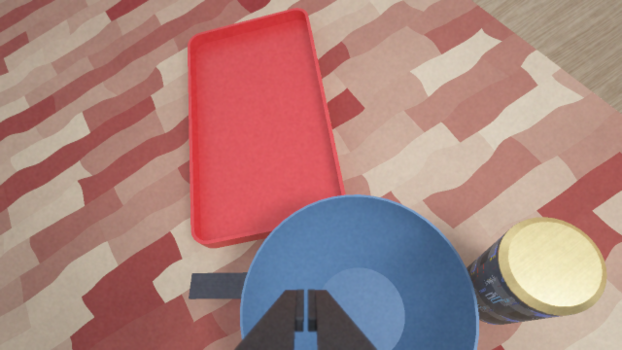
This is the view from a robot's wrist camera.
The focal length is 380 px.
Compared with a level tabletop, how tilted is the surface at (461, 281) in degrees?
76
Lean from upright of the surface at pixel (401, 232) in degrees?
27
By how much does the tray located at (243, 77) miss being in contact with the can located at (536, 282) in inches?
5
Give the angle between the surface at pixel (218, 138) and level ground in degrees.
0
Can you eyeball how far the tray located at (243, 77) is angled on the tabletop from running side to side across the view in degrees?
81
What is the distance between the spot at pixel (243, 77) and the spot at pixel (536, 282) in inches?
15
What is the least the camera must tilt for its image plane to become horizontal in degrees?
26
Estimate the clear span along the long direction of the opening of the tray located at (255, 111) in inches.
11
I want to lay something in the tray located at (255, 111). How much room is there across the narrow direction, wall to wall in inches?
6
